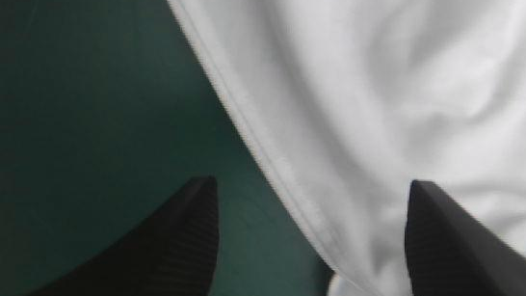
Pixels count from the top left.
The T-shirt at (406, 23) is on the left or the right of the end effector?
Answer: Right.
up or down, end-effector frame, gripper line to the T-shirt at (406, 23), how far
Answer: 3.2 cm up.
From the fingertips, how far forward (along the gripper axis) is the T-shirt at (406, 23)?
Answer: 7.7 cm.
